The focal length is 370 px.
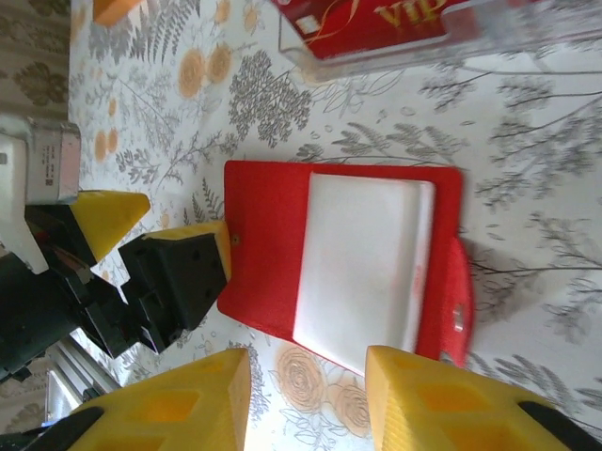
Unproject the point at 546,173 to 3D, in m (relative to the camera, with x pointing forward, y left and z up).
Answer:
(0.135, -0.090, 0.019)

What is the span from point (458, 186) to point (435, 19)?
0.069m

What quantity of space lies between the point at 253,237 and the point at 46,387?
2.034 feet

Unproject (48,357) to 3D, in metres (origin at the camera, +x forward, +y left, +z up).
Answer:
(0.616, 0.433, -0.225)

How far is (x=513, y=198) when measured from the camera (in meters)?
0.142

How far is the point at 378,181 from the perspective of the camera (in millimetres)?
173

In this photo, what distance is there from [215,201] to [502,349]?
0.211m

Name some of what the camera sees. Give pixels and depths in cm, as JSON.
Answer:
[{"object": "credit card", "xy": [376, 23], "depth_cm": 16.1}]

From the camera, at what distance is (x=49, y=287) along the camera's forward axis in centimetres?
19.3

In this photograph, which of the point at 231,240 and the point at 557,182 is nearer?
the point at 557,182

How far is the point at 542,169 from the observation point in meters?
0.136

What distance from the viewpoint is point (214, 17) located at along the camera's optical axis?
28.2 centimetres

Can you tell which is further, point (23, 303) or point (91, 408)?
point (23, 303)

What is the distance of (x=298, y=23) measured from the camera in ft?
0.593

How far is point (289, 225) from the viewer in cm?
22.1

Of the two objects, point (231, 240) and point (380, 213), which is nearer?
point (380, 213)

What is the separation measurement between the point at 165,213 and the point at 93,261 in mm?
76

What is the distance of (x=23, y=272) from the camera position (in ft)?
0.623
